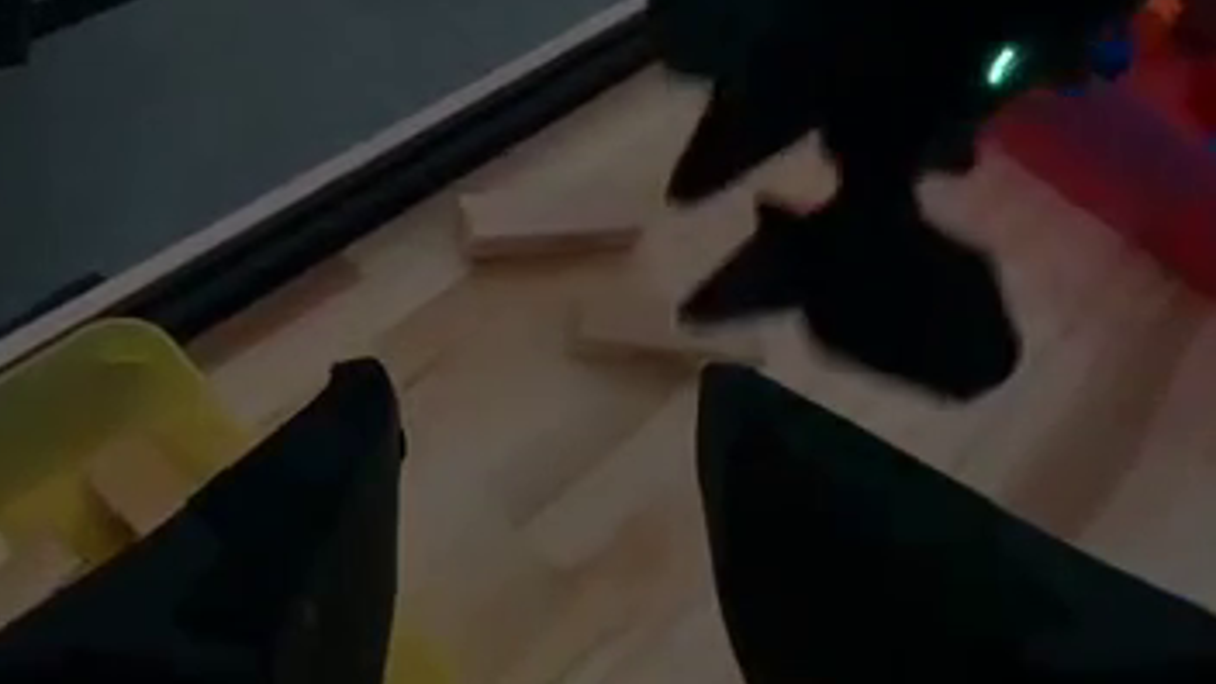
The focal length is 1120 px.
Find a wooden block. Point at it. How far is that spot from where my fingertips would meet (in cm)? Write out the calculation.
Where the fingertips would meet: at (560, 427), depth ≈ 11.0 cm
Wooden block: at (523, 222), depth ≈ 47.5 cm
Ahead = object depth − fingertip depth = 47.5 − 11.0 = 36.5 cm
Right of the fingertips ≈ 1.8 cm
Down from the fingertips ≈ -2.3 cm
Distance = √(ahead² + right² + down²) = √(36.5² + 1.8² + (-2.3)²) = 36.6 cm
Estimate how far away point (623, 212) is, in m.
0.491
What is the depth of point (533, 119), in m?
0.519
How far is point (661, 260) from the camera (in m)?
0.485
